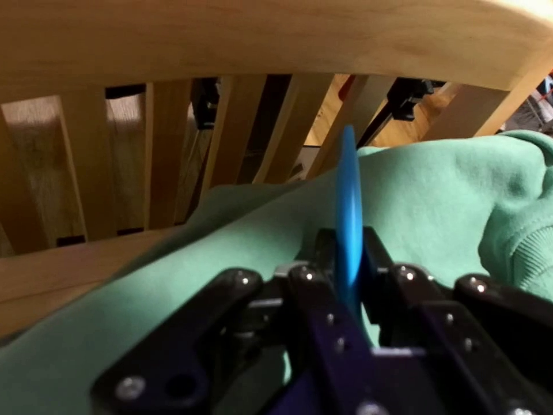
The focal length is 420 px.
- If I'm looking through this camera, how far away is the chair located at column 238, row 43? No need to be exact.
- About 212 mm
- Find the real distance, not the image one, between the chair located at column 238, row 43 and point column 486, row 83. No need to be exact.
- About 178 mm
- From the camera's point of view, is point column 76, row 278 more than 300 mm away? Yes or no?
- No
